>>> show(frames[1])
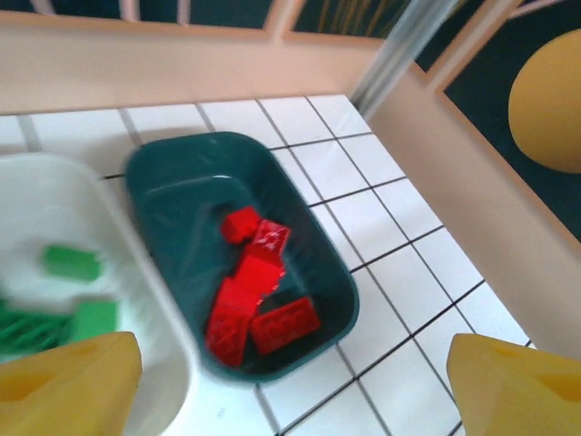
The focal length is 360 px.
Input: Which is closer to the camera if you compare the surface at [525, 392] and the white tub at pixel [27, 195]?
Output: The surface at [525, 392], by the look of it.
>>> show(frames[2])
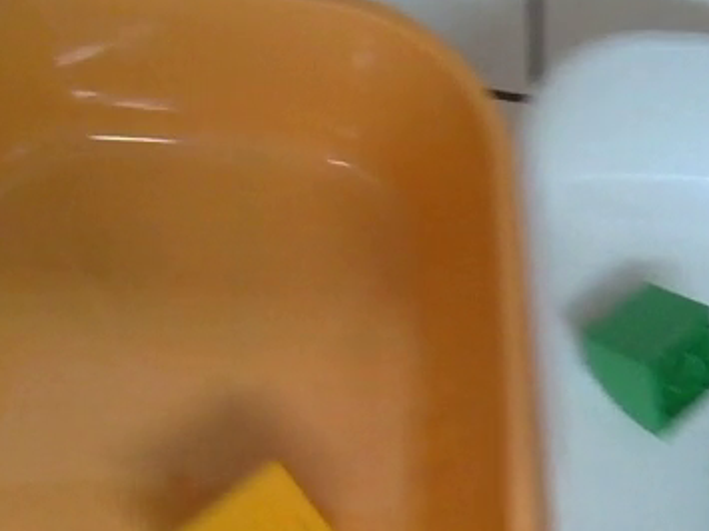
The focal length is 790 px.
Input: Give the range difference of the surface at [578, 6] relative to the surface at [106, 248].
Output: By about 6.5 cm.
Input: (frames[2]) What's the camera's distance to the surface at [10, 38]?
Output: About 21.6 cm from the camera.
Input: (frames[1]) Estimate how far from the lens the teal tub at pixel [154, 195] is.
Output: About 37.9 cm from the camera.
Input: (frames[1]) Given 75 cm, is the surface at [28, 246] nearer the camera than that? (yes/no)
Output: Yes.
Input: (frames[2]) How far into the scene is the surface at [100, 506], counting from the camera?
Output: Close to 21.9 cm.
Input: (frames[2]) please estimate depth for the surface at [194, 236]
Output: Its depth is about 25.0 cm.
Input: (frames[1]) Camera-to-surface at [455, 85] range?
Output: About 56.6 cm from the camera.
